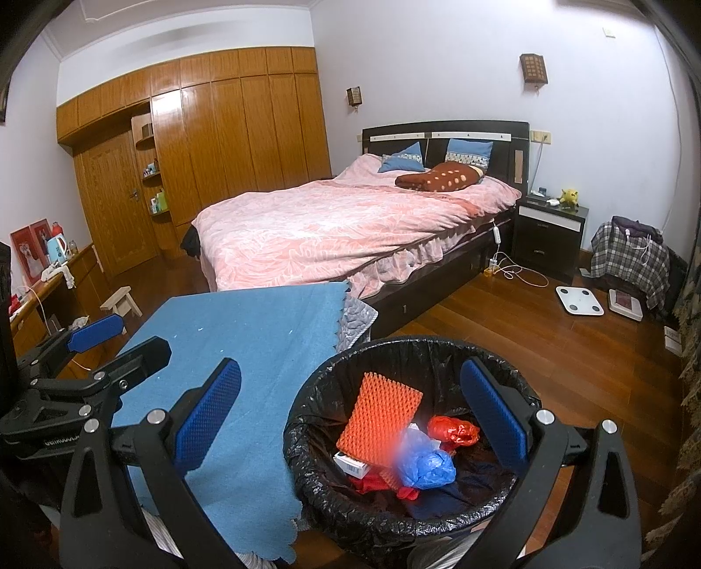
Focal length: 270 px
Q1. Give the 3D distance separating the surface at (462, 204) and the surface at (398, 440).
A1. approx. 127.5 centimetres

Q2. Tell me whether the surface at (291, 350) is closer to the camera than the surface at (471, 254). Write 1 for yes and 0 for no.
A2. 1

Q3. I need to know which is nearer the camera, the surface at (403, 367) or the surface at (423, 228).
A3. the surface at (403, 367)

Q4. Which is closer to the camera if you compare the surface at (462, 204) and the surface at (398, 440)?
A4. the surface at (398, 440)

Q5. Can you tell how far the surface at (493, 214) is from the camera?
A5. approx. 146.9 centimetres

Q6. Q: distance between the surface at (423, 228) and the surface at (493, 214)?
A6. approx. 66.4 centimetres

Q7. Now find how far the surface at (471, 254) is from the surface at (403, 367).
A7. approx. 121.0 centimetres

